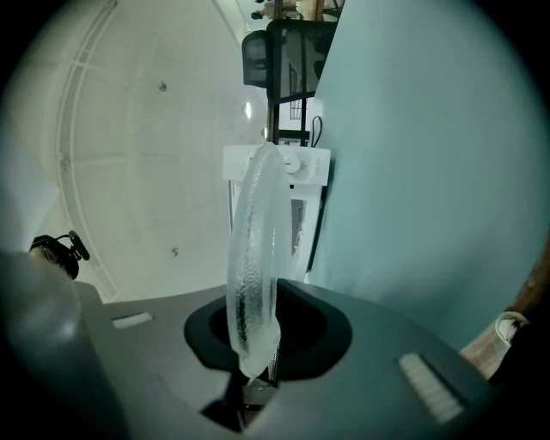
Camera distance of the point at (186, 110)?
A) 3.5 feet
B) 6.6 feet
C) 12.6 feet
B) 6.6 feet
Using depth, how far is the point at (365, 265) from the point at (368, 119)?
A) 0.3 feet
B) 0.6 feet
B) 0.6 feet
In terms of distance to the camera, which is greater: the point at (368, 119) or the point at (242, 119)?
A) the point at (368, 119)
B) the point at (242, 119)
B) the point at (242, 119)
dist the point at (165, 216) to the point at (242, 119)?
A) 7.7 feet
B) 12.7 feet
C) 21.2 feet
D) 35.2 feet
B) 12.7 feet
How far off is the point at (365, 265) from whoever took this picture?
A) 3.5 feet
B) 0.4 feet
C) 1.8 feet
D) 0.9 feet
B) 0.4 feet
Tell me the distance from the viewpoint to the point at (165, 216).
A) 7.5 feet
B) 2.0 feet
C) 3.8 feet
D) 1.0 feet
A) 7.5 feet
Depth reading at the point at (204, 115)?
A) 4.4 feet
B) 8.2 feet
B) 8.2 feet
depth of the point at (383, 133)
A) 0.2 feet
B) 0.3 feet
B) 0.3 feet
